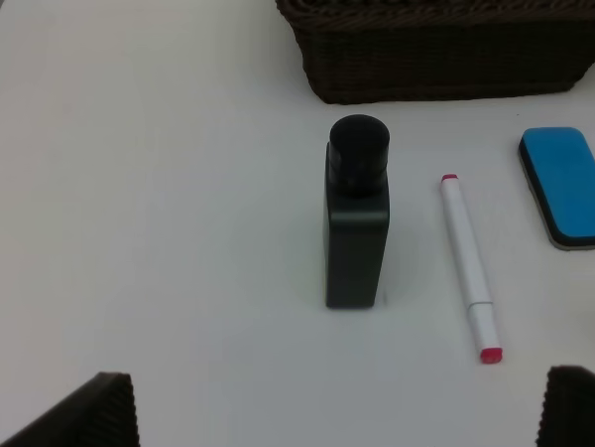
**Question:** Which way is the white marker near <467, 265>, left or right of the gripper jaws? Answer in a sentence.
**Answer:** The white marker near <467, 265> is positioned to the gripper's right.

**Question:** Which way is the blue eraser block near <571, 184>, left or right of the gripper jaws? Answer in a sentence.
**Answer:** The blue eraser block near <571, 184> is positioned to the gripper's right.

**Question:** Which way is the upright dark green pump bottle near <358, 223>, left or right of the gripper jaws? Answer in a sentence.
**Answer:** The upright dark green pump bottle near <358, 223> is positioned to the gripper's right.

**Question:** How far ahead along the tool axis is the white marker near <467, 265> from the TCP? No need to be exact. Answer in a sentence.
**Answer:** In the pointing direction, the distance still to close between the jaws and the white marker near <467, 265> is 28 centimetres.

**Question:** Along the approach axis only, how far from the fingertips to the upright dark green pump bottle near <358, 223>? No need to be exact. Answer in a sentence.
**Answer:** The axial distance from the jaws to the upright dark green pump bottle near <358, 223> is 21 centimetres.

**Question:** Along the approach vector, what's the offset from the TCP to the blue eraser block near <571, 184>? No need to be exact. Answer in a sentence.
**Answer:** Along the gripper's pointing direction, the blue eraser block near <571, 184> lies ahead of the fingertips by 34 centimetres.

